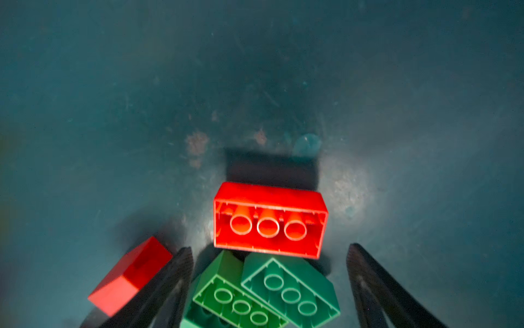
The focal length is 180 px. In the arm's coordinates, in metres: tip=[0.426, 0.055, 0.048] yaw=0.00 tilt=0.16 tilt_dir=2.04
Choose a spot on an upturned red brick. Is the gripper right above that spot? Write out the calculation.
Upturned red brick: pixel (269, 220)
Going straight down, the gripper lands at: (261, 240)
Gap right in the image ≈ 0.004 m
Gap up in the image ≈ 0.008 m
Image right, in the arm's axes = (cos(yaw), sin(yaw)) = (cos(0.00), sin(0.00)) = (1.000, 0.000)
Image up, in the arm's axes = (-sin(yaw), cos(yaw)) = (0.000, 1.000)
Move = gap right × image right + gap up × image up = 0.004 × (1.000, 0.000) + 0.008 × (0.000, 1.000) = (0.004, 0.008) m
Goal = tip + move = (0.426, 0.055) + (0.004, 0.008) = (0.430, 0.063) m
Length of the move = √(0.004² + 0.008²) = 0.009 m
Lined up (within 0.02 m)? 0.009 < 0.02, so yes
